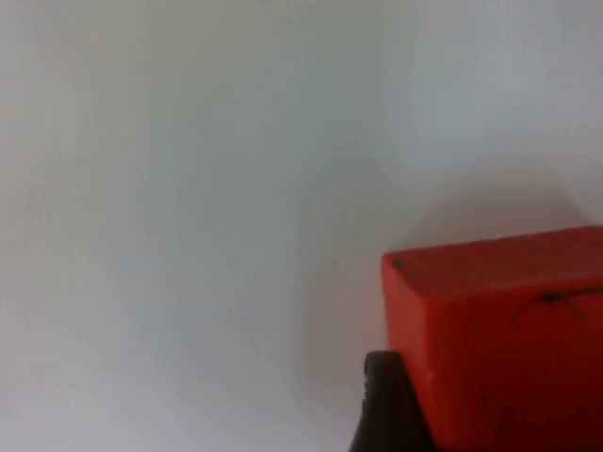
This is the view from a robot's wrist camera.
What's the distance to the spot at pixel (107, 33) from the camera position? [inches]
5.0 inches
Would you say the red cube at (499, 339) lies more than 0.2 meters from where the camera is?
No
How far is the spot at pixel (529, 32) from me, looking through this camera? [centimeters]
12.6 centimeters
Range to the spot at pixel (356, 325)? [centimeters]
13.1 centimeters
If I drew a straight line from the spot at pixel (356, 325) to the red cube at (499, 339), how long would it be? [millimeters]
50 millimeters
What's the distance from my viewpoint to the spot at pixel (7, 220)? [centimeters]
13.0 centimeters
